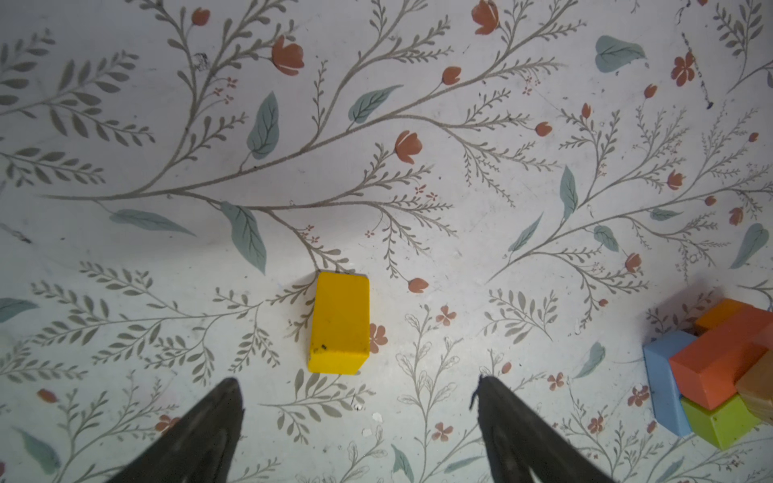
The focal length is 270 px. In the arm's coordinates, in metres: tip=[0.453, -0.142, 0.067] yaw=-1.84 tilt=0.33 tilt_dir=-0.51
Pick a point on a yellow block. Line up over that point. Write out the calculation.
Yellow block: pixel (339, 351)
Going straight down, the gripper lands at: (354, 339)
Offset right in the image: about -0.007 m
Offset up in the image: about -0.004 m
Image right, in the arm's axes = (cos(yaw), sin(yaw)) = (cos(-1.84), sin(-1.84)) = (-0.266, -0.964)
Image up, in the arm's axes = (-sin(yaw), cos(yaw)) = (0.964, -0.266)
Move = offset right * image right + offset up * image up = -0.007 * (-0.266, -0.964) + (-0.004) * (0.964, -0.266) = (-0.002, 0.008) m
New position = tip + move = (0.453, -0.142) + (-0.002, 0.008) = (0.451, -0.134) m
Length of the move = sqrt((-0.002)^2 + 0.008^2) = 0.008 m
Already lined up (within 0.02 m)? 0.008 < 0.02, so yes
